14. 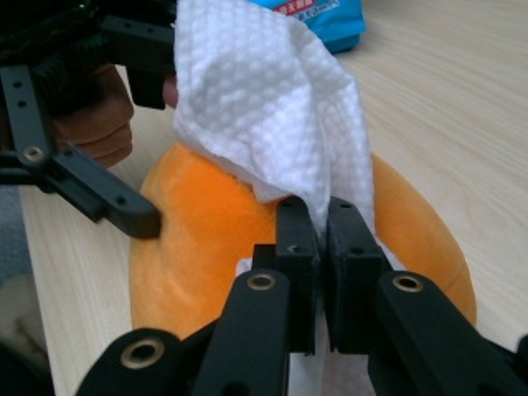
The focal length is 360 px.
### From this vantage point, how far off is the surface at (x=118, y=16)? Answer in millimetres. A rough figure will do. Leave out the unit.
168

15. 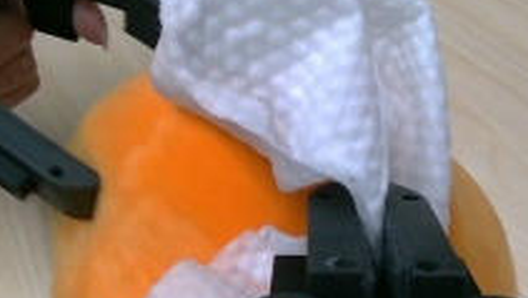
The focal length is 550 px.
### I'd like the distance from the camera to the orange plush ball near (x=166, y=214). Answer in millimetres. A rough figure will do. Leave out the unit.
112

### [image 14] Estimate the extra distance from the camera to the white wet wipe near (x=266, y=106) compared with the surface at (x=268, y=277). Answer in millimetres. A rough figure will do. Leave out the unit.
29

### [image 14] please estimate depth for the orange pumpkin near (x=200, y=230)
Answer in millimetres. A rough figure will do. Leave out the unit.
101

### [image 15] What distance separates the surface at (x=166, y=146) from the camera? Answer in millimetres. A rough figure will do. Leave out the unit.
123

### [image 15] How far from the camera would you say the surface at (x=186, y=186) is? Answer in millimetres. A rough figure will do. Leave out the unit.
114

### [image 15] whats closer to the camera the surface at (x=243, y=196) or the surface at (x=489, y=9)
surface at (x=243, y=196)

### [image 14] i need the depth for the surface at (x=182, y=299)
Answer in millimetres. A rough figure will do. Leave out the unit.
99

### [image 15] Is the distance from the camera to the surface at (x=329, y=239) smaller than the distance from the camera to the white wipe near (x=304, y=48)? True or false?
true

